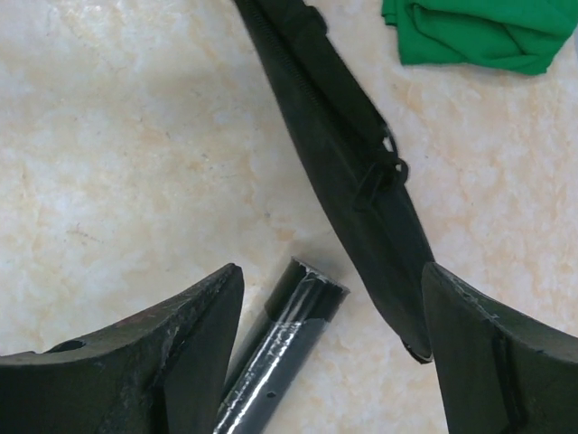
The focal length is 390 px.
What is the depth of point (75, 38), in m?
0.353
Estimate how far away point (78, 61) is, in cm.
35.4
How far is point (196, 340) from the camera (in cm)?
10.0
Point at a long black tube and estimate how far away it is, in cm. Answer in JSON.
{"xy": [284, 353], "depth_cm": 36.2}
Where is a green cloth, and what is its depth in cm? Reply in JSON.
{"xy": [483, 33], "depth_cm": 43.0}
